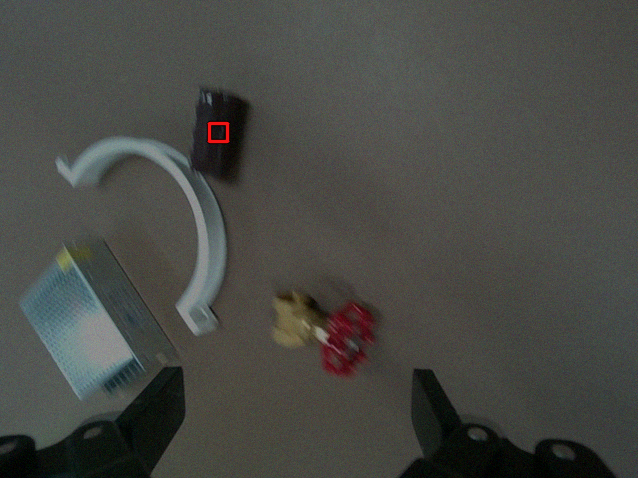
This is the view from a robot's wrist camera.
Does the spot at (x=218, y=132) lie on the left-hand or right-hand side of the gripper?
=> left
